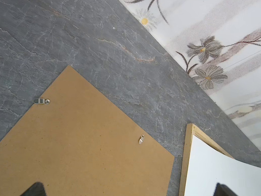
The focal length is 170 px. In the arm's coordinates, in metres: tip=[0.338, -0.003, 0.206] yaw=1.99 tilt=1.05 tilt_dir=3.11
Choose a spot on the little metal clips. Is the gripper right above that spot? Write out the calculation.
Little metal clips: pixel (42, 101)
Going straight down, the gripper lands at: (43, 184)
Error right in the image ≈ -0.024 m
Error up in the image ≈ 0.108 m
Image right, in the arm's axes = (cos(yaw), sin(yaw)) = (cos(1.99), sin(1.99)) = (-0.407, 0.913)
Image up, in the arm's axes = (-sin(yaw), cos(yaw)) = (-0.913, -0.407)
Move = error right × image right + error up × image up = -0.024 × (-0.407, 0.913) + 0.108 × (-0.913, -0.407) = (-0.089, -0.066) m
Target = tip + move = (0.338, -0.003) + (-0.089, -0.066) = (0.249, -0.069) m
Length of the move = √((-0.089)² + (-0.066)²) = 0.111 m
Lined up (within 0.02 m)? 0.111 ≥ 0.02, so no
